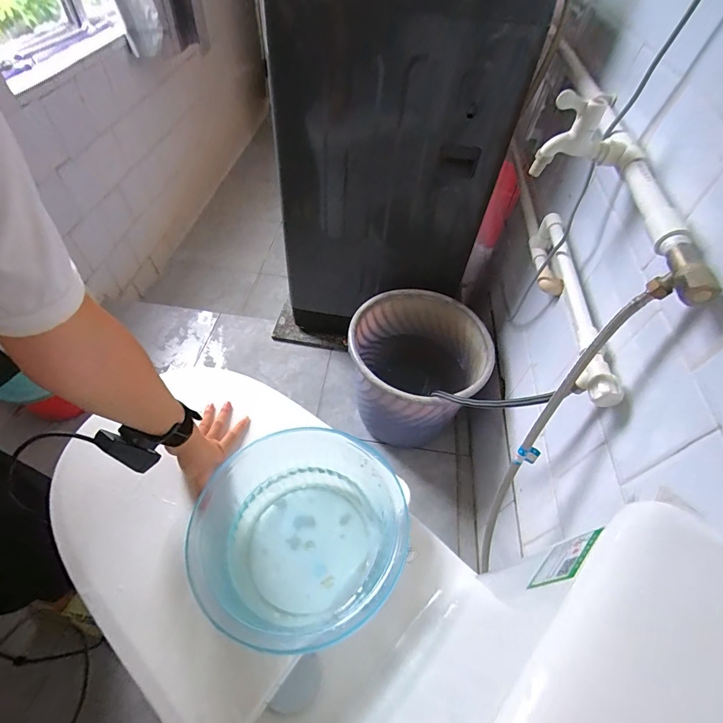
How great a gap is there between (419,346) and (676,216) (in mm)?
744

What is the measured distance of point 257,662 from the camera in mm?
422

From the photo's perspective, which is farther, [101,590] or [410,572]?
[410,572]

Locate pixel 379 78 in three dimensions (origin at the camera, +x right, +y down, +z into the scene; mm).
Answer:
(36, -560, 777)

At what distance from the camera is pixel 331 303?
1.162 meters

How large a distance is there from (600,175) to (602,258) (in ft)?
0.391

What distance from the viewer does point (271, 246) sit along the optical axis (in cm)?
191.3

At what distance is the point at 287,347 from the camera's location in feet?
4.251

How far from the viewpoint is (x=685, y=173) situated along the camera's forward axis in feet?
1.463

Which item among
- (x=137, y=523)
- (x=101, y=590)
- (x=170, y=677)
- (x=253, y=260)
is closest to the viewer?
(x=170, y=677)

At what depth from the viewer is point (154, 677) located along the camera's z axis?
1.345 ft

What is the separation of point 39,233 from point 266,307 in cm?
144.3

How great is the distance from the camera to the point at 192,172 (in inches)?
69.05

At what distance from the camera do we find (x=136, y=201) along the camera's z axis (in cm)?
145.3

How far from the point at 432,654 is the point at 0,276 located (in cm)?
54.4

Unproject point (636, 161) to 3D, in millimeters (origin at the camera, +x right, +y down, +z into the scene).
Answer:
(351, -256, 501)

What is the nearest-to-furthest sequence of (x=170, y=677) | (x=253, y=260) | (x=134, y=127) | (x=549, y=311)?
(x=170, y=677) < (x=549, y=311) < (x=134, y=127) < (x=253, y=260)

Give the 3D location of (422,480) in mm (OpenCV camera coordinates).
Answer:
(162, 316, 1046)

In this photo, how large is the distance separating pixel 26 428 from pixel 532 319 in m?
1.284

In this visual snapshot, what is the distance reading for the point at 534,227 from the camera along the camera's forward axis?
777 millimetres

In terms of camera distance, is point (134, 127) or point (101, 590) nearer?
point (101, 590)

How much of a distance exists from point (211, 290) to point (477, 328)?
125.7cm

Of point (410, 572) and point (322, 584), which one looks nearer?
point (322, 584)
